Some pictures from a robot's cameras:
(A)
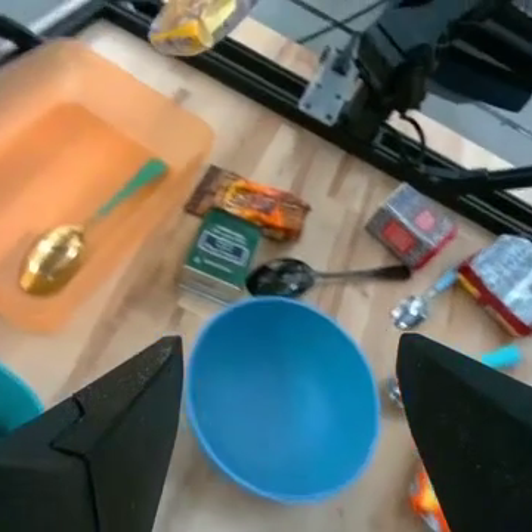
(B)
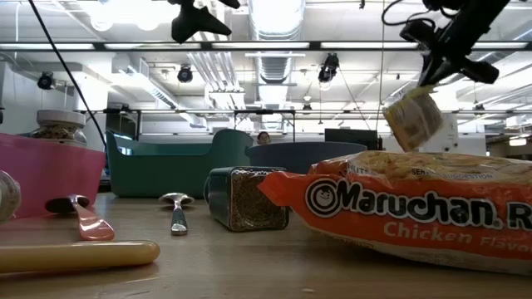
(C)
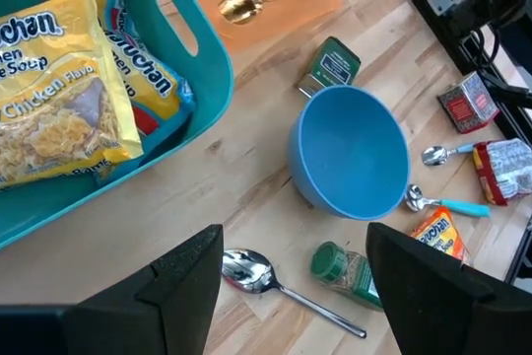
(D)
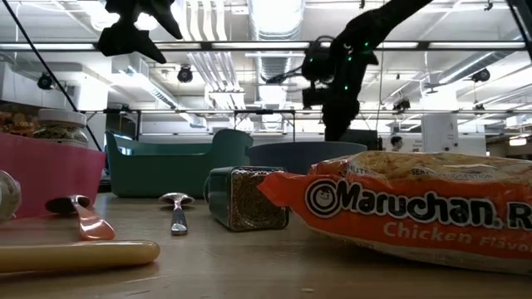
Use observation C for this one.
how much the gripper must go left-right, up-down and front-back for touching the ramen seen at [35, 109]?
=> Left 17.6 cm, up 2.7 cm, forward 13.1 cm.
